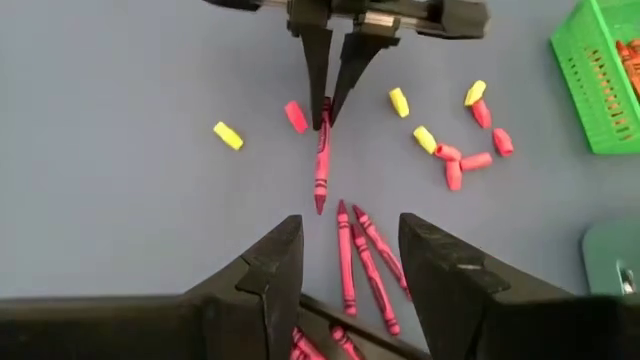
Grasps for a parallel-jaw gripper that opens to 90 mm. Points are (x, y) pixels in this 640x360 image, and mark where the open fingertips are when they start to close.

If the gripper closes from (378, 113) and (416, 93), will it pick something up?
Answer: Yes

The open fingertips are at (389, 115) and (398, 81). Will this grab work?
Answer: No

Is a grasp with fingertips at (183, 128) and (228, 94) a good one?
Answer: No

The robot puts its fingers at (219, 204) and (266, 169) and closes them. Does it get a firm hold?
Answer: No

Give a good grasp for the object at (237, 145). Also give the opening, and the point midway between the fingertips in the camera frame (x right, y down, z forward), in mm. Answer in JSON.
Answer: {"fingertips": [[216, 151], [243, 124]], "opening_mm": 32, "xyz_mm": [-74, -34, 269]}

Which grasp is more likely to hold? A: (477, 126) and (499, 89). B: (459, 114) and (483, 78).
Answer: B

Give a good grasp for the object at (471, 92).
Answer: [[449, 104], [497, 105]]

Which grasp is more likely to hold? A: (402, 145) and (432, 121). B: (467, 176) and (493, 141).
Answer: A

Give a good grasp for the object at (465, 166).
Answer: [[470, 144], [487, 176]]

